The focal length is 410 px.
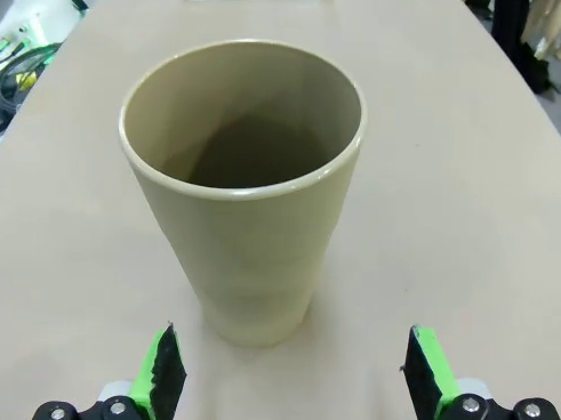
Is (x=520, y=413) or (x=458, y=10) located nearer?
(x=520, y=413)

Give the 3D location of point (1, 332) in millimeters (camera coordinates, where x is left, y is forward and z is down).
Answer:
(197, 239, 86)

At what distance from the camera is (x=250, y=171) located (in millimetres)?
215

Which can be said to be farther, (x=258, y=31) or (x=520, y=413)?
(x=258, y=31)

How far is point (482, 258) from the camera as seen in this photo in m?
0.282

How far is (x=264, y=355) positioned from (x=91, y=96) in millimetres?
321

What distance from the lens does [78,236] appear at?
0.290 m

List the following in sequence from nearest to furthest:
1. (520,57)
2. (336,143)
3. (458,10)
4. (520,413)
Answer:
(520,413), (336,143), (458,10), (520,57)

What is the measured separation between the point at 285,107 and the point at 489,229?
0.678ft

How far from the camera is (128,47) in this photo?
457mm

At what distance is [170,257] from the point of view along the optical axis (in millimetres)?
281

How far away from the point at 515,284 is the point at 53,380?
0.324 metres

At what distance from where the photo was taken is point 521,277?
0.271 m

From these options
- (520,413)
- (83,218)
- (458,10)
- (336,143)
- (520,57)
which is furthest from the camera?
(520,57)

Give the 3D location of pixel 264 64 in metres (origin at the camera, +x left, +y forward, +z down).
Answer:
(0.007, 0.170, -0.062)

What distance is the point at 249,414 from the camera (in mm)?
217

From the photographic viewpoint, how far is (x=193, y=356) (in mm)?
238

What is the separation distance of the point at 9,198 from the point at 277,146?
26.2 cm

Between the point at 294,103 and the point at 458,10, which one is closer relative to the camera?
the point at 294,103

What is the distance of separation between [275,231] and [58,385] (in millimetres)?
194

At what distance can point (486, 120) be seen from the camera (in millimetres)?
380

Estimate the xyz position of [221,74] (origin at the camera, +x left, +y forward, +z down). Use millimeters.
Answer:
(26, 172, -58)

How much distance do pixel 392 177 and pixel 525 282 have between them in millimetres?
135
